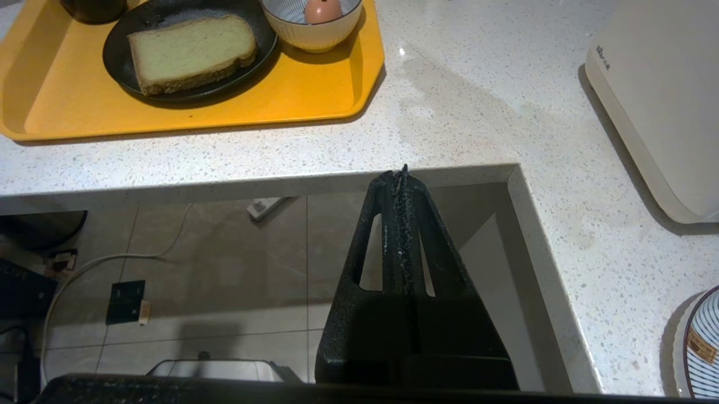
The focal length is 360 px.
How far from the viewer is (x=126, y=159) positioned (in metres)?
0.383

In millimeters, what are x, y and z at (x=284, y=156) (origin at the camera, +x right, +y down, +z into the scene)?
(-79, -51, 385)

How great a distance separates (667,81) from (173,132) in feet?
1.581

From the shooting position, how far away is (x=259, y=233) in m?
1.310

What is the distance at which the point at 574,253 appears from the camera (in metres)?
0.327

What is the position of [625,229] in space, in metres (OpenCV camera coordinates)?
(0.251, 0.022, 0.337)

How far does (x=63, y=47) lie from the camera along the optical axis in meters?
0.475

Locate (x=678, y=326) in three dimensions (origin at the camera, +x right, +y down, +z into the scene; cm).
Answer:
(25.5, 9.6, 28.5)

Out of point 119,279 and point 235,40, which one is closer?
point 235,40

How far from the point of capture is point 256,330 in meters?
1.142

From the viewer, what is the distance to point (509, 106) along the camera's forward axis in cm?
41.2

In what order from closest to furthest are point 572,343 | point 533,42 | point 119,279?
point 572,343, point 533,42, point 119,279

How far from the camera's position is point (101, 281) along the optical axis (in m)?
1.222

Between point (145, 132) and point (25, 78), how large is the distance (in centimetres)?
18.3

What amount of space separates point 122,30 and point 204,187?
0.266 meters

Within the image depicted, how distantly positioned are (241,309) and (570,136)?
1.075 meters

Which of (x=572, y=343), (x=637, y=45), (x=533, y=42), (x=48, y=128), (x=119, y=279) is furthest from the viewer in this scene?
(x=119, y=279)

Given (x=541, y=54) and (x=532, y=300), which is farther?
(x=541, y=54)

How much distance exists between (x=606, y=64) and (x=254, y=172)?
0.385 meters

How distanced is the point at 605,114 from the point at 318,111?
12.81 inches

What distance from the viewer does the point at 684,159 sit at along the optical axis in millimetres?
298

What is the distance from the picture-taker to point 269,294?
3.936 ft

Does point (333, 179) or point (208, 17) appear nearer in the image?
point (333, 179)
